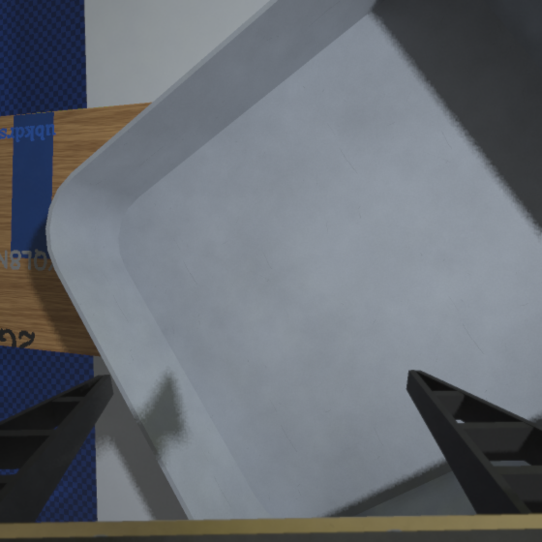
Tell me the distance from the viewpoint to the bin at (319, 253).
1) 45.6 cm 2) 22.7 cm

2)

Estimate how far from the lens point (51, 213) is.
1) 4.7 cm 2) 9.8 cm 3) 20.5 cm

3)

Which one is more in the foreground, point (116, 479) or point (53, 69)?
1) point (53, 69) 2) point (116, 479)

2)

How far from the camera would you say point (406, 484) is?
1) 14.2 cm 2) 32.7 cm 3) 21.5 cm

3)

Along the viewing direction, how far away is point (440, 273)?
1) 21.0 cm 2) 9.7 cm

1)

So how far is point (53, 69) from the bin at (319, 253)?
1) 162.9 cm 2) 312.5 cm

1)

What's the range from the camera to point (485, 34)?
1) 40.8 cm 2) 81.9 cm 3) 20.3 cm

3)

Tell me how far it is between point (305, 147) and point (440, 273).
1) 12.0 cm 2) 6.3 cm

1)

